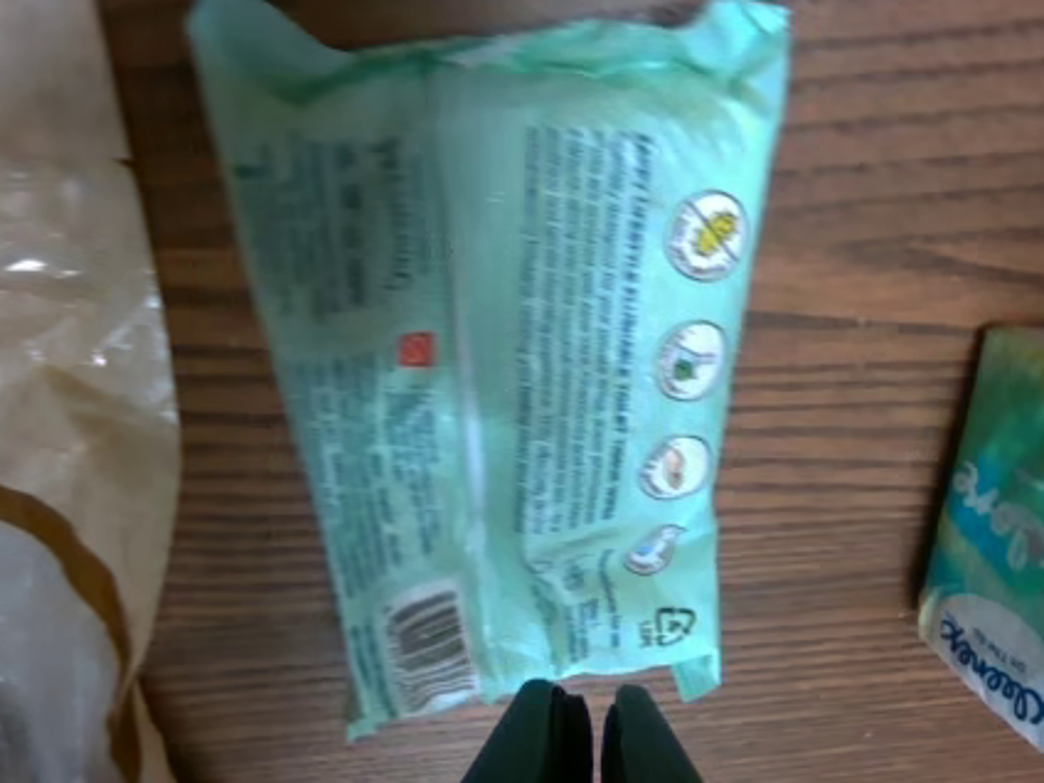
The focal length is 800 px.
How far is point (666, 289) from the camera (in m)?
0.12
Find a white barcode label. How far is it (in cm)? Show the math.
Pixel: (427, 643)
Edges: (390, 656), (465, 641)
Apparent span = √((465 − 390)² + (656 − 641)²) = 76 px
Real span ≈ 1.4 cm
Distance from the camera = focal length × real span / apparent span = 800 × 1.4 / 76 = 14.7 cm
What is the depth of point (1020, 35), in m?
0.14
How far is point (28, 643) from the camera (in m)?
0.14
